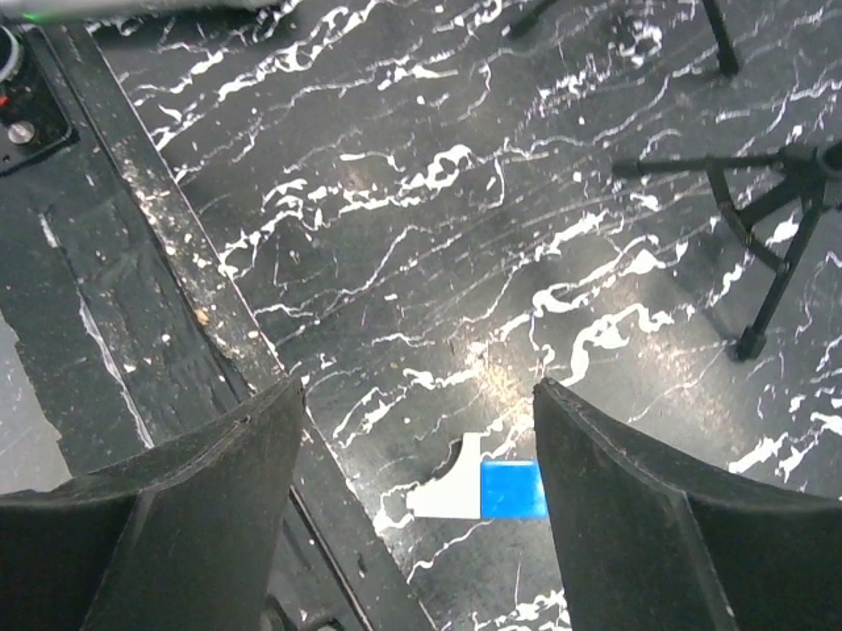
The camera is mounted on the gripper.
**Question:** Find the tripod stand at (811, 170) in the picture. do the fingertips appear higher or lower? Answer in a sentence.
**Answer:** In the picture, the fingertips appear lower than the tripod stand at (811, 170).

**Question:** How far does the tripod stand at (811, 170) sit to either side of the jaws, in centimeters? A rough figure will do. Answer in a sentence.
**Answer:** The horizontal offset in the image from the tool tip to the tripod stand at (811, 170) is 21 cm to the right.

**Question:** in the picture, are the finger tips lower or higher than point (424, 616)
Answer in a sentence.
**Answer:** The finger tips are higher in the picture.

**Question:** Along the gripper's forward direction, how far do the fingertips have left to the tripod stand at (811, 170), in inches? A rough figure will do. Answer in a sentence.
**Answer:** Moving straight along its axis, the tool tip reaches the level of the tripod stand at (811, 170) after 6 in.

